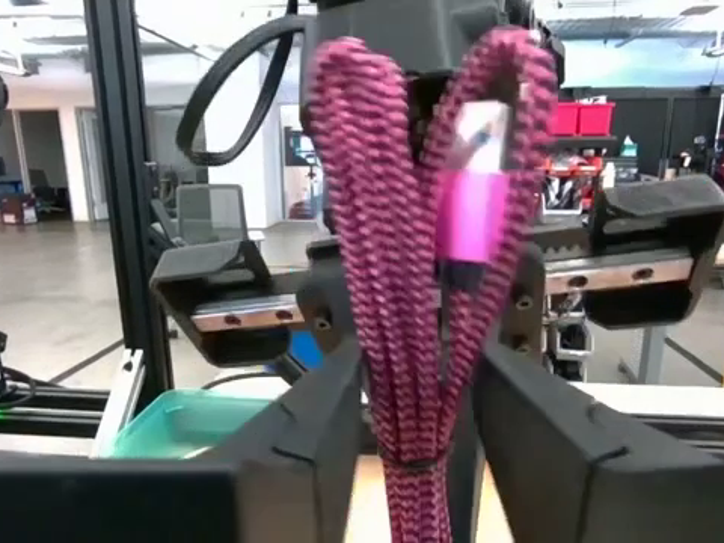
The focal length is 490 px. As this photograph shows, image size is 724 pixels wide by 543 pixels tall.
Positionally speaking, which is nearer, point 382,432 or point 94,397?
point 382,432

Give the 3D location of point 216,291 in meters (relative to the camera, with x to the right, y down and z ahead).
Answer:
(-0.055, 0.008, 0.186)

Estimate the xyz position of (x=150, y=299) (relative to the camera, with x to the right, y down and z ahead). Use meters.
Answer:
(-0.222, 0.029, 0.511)

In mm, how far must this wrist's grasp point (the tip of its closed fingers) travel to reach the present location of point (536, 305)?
56

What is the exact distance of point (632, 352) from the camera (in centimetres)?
284.9

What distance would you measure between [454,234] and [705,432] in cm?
56.9

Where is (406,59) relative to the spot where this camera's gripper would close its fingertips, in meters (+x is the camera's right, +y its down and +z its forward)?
(0.000, -0.076, 0.021)

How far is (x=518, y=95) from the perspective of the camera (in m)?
0.085

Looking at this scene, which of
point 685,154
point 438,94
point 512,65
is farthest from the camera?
point 685,154

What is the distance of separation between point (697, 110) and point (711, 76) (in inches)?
14.33

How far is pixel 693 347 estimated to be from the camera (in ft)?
9.453

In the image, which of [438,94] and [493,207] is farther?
[438,94]

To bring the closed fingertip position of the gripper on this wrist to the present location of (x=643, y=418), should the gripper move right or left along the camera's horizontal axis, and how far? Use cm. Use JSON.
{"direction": "right", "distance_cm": 30.4}

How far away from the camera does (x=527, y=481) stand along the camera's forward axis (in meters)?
0.076

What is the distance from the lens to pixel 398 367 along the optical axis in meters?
0.097

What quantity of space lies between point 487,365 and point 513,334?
0.217 feet

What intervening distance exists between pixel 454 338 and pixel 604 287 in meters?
0.088

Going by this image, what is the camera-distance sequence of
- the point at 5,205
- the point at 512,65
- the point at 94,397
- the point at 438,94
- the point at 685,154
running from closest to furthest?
the point at 512,65 → the point at 438,94 → the point at 94,397 → the point at 685,154 → the point at 5,205

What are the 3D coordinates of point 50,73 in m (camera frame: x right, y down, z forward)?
(-2.923, -1.862, 4.573)

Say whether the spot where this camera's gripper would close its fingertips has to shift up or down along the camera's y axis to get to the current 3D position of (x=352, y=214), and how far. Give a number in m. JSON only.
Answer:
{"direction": "up", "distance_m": 0.030}

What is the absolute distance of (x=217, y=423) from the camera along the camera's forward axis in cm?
51.1

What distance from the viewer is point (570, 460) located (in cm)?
6.2

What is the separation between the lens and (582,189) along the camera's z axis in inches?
78.83

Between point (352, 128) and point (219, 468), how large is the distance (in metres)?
0.067

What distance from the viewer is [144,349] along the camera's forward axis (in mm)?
519

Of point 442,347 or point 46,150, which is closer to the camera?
point 442,347

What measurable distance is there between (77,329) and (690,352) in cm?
385.9
